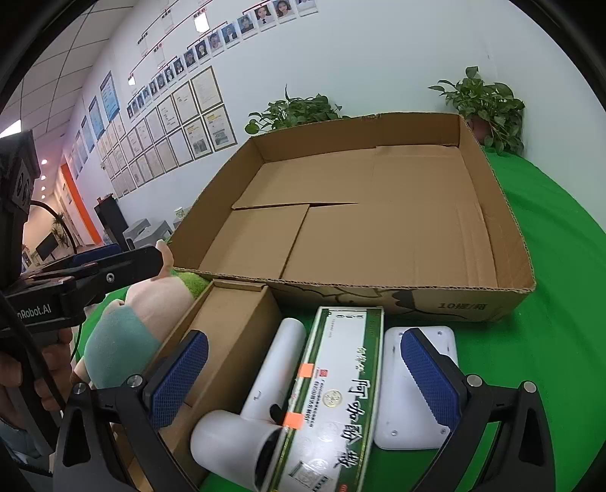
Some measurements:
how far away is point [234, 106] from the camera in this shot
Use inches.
Roughly 51.7 inches.
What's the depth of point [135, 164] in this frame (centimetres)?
Roughly 201.4 centimetres.
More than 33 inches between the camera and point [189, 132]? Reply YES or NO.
YES.
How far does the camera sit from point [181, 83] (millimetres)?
Roughly 1258 millimetres.
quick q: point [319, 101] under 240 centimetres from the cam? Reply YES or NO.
YES.
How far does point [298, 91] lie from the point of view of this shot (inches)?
Roughly 44.8 inches.
